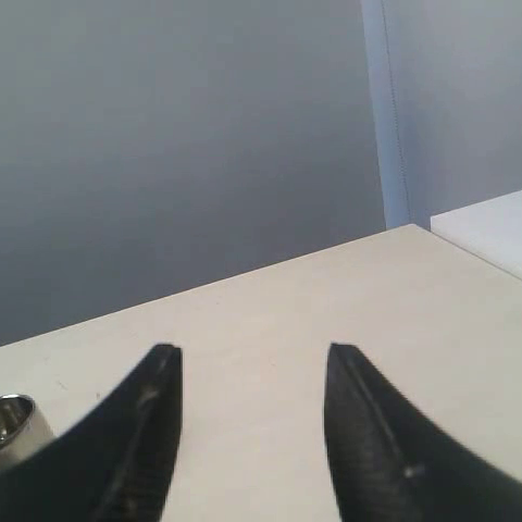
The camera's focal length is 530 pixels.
Is 50 cm more than the distance from the fingertips to the small steel cup? Return a boolean. -> True
